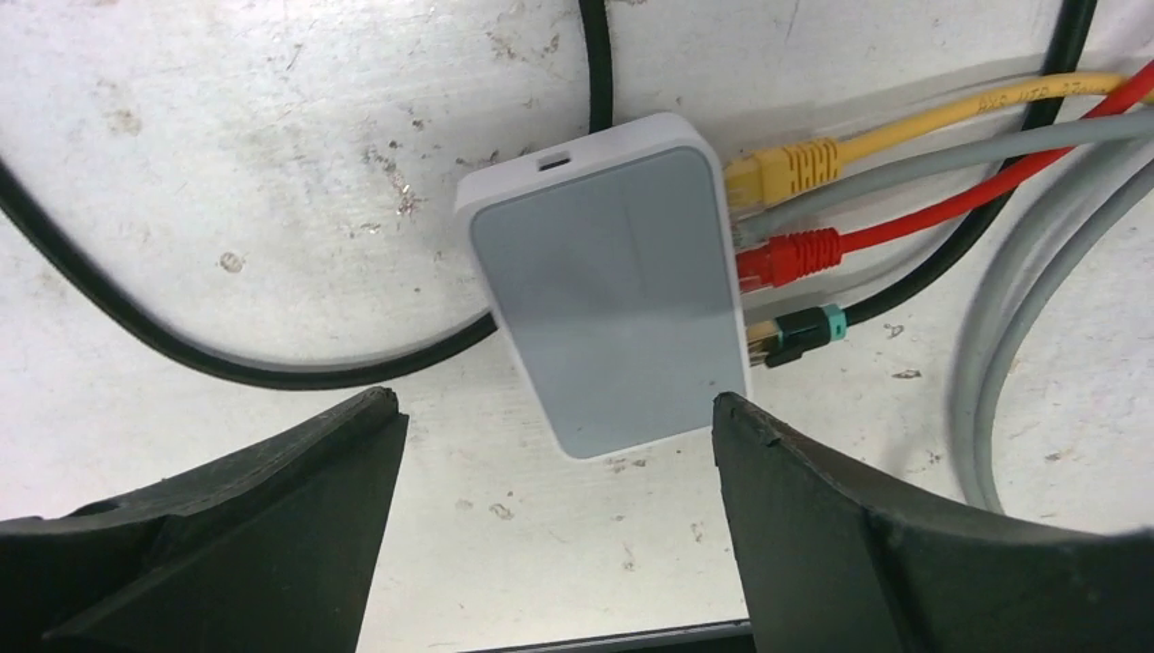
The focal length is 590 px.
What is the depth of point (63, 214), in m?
0.17
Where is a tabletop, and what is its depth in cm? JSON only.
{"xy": [272, 163], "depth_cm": 17.0}
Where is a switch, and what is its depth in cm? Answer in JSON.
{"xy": [606, 293], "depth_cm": 16.6}
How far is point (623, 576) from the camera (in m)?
0.29
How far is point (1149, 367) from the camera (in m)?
0.23
